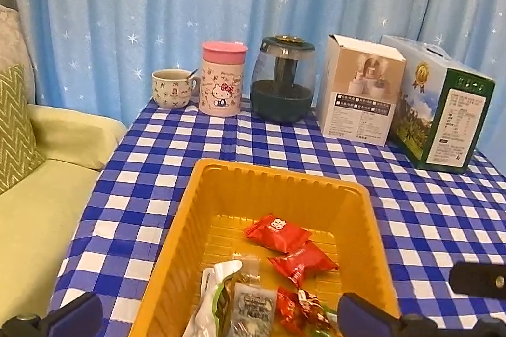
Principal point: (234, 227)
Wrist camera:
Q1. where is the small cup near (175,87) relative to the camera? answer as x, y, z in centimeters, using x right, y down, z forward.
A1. (-9.0, -24.0, 68.5)

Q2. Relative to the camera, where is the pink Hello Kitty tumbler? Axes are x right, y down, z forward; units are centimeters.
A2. (0.6, -28.0, 64.9)

